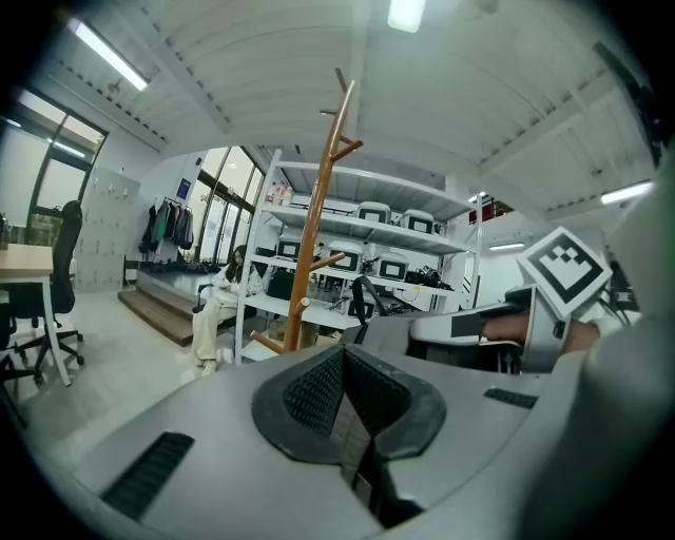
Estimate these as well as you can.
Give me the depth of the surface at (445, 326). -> Roughly 4.8 in from the viewpoint.
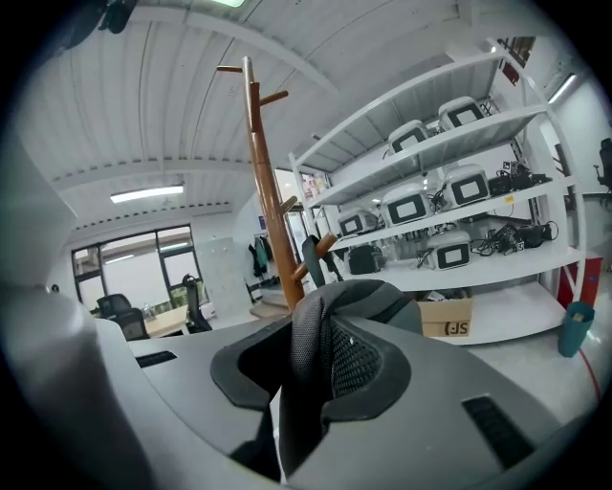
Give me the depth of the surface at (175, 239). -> Roughly 114.9 in from the viewpoint.
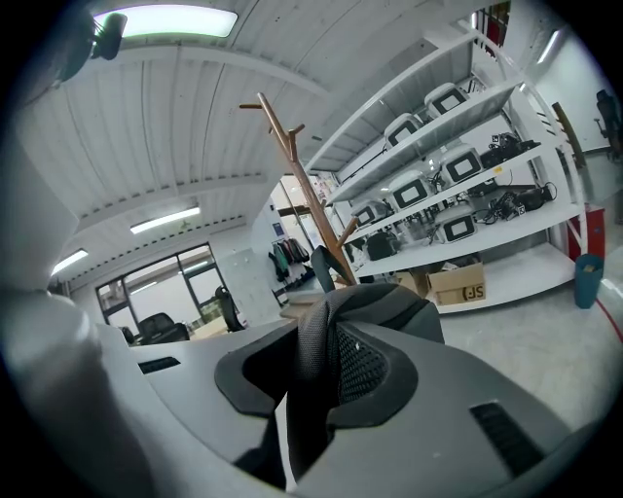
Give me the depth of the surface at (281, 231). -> Roughly 189.8 in from the viewpoint.
